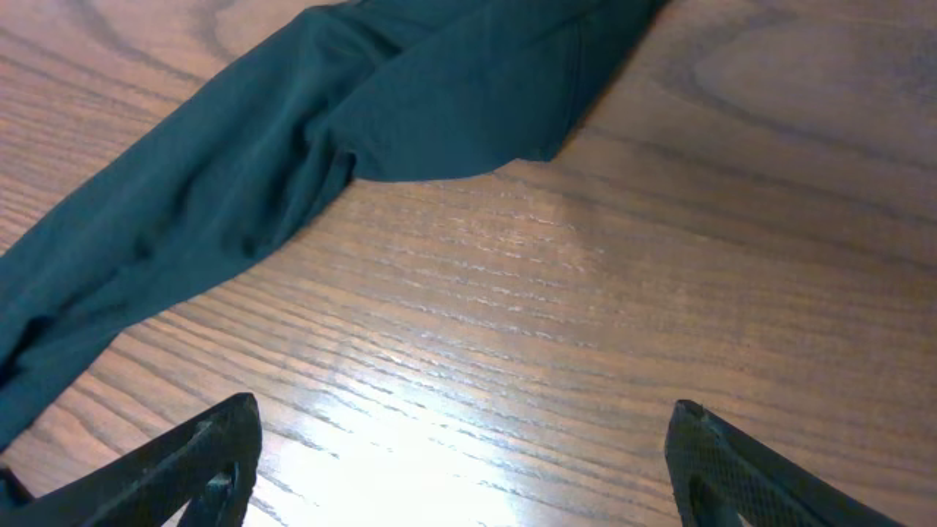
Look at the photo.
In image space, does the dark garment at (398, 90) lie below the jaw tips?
No.
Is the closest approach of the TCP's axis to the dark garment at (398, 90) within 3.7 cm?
No.
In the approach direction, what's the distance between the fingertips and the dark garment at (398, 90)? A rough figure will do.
16 cm ahead.
